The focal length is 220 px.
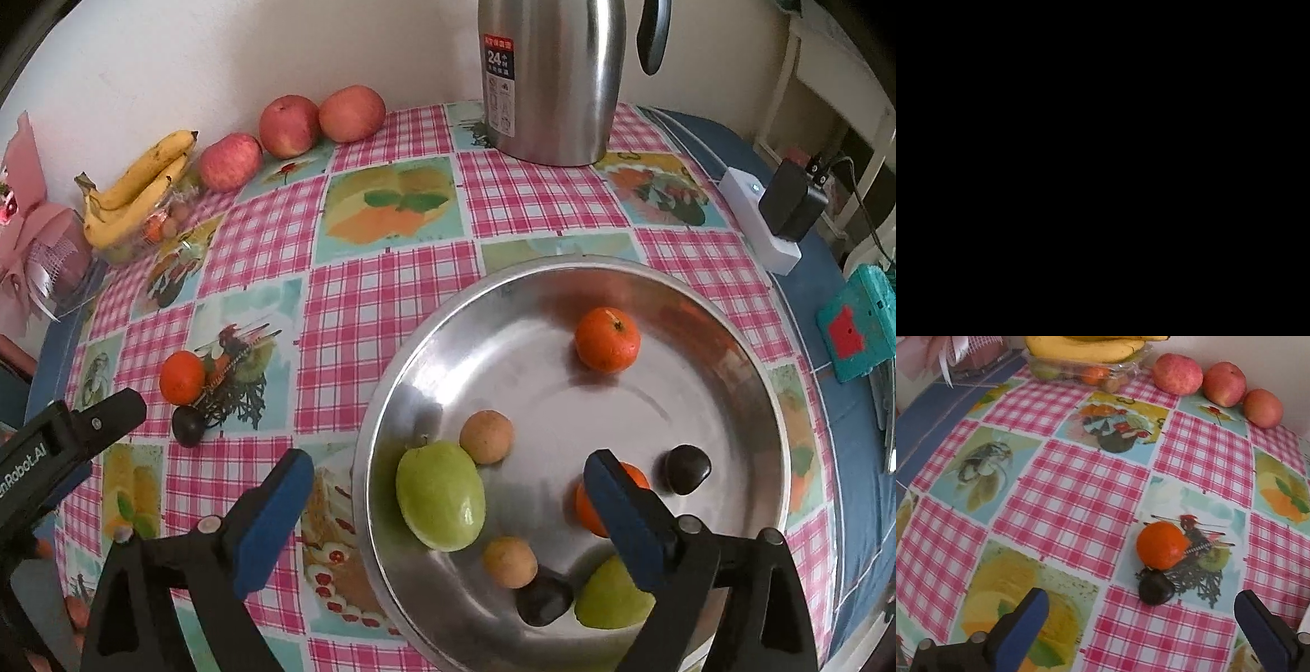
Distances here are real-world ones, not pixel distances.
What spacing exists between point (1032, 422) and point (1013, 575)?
0.187 metres

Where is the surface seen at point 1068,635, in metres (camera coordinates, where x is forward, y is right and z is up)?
(0.153, -0.031, -0.102)

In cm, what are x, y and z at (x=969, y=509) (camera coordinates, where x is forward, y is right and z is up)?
(20.5, -14.1, -0.3)

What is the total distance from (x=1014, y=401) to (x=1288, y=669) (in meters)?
0.376

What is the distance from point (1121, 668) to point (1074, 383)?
0.367m

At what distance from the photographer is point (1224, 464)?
9.37 inches

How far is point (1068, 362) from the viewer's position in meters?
0.268

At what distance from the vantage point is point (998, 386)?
31.7 cm

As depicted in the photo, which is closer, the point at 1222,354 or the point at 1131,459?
the point at 1131,459

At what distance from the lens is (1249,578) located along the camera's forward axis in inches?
6.84

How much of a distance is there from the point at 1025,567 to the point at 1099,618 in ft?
0.250

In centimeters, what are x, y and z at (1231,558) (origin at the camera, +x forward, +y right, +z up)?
(18.5, 12.3, -5.1)

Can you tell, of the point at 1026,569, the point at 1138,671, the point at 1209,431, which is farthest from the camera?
the point at 1209,431

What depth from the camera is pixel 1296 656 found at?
41 mm

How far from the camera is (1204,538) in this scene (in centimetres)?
19.5

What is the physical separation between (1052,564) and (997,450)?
156 millimetres

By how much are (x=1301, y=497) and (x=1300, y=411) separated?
0.199 meters

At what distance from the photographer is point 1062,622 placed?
0.159m

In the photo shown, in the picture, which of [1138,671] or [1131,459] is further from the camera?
[1131,459]

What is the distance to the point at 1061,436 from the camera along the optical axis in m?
0.251

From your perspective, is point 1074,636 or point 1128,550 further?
point 1128,550

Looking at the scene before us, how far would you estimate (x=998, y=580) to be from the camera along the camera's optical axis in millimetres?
173

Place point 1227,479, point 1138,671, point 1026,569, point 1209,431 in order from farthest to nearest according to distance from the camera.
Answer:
point 1209,431 > point 1227,479 > point 1026,569 > point 1138,671
